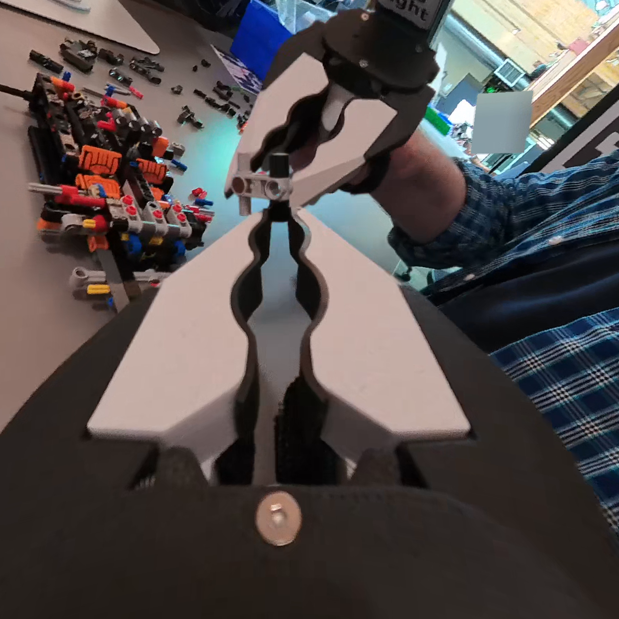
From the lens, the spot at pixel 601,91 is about 452.6 cm away.
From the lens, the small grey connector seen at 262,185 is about 12.9 cm away.
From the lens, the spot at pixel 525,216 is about 38.9 cm away.
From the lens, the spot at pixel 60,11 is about 34.8 cm away.
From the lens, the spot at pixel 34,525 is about 5.4 cm away.
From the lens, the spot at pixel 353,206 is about 56.6 cm away.
